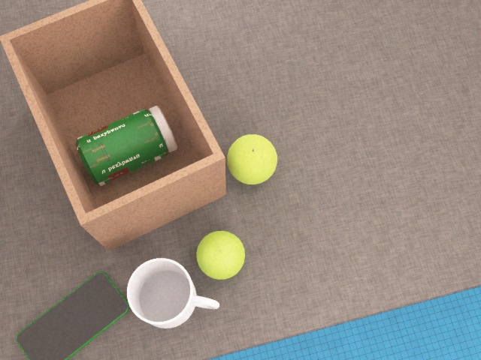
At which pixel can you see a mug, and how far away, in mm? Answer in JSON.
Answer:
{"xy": [164, 294], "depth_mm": 830}

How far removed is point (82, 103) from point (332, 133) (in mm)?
417

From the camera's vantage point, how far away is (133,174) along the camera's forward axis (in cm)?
88.9

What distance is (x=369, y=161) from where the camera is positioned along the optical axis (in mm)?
906

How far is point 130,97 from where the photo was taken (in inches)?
36.65

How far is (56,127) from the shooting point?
0.841 m

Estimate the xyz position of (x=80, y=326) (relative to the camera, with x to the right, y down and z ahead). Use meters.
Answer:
(-0.233, 0.213, 0.809)

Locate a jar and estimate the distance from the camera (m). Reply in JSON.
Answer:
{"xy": [125, 145], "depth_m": 0.820}

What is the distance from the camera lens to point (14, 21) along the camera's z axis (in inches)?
38.40

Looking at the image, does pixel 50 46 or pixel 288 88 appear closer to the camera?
pixel 50 46

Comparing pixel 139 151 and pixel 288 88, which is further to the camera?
pixel 288 88

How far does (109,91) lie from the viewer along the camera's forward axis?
36.75 inches

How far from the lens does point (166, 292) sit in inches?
32.72

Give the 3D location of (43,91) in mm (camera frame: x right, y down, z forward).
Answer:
(-317, -143, 897)

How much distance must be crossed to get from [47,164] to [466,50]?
0.735m

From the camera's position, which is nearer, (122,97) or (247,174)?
(247,174)

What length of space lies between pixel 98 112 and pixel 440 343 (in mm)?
1067

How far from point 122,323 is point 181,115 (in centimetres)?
32.5

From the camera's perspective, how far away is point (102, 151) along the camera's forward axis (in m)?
0.815
